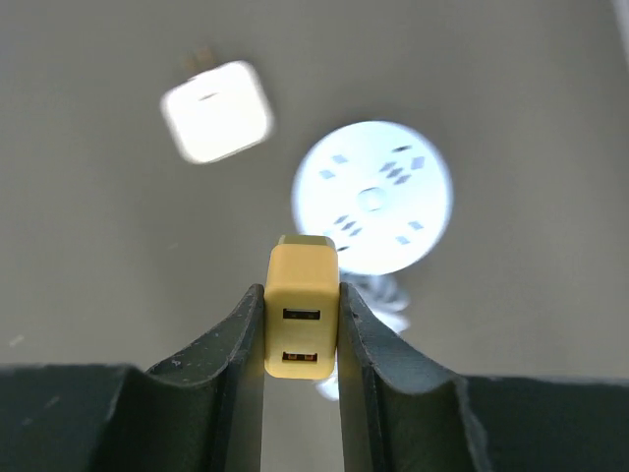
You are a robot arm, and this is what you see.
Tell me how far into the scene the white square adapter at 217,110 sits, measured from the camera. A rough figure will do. 26 centimeters
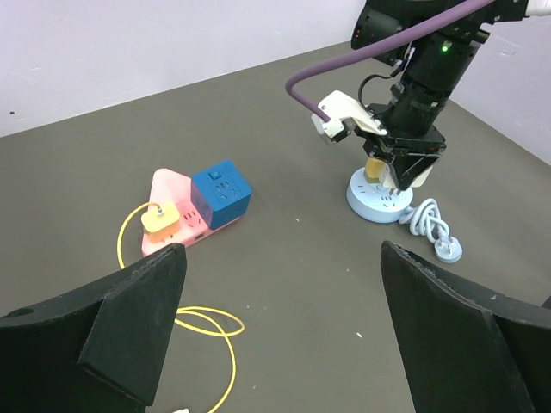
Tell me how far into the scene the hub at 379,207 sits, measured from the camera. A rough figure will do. 51 centimeters
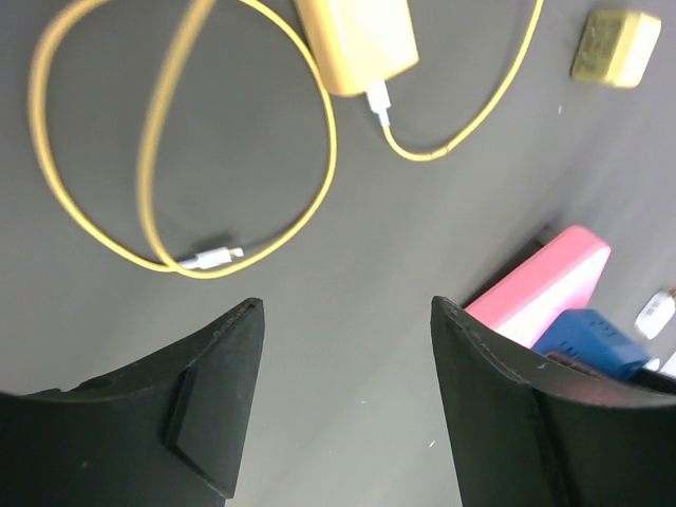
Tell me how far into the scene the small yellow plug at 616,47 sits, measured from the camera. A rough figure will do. 25 centimeters
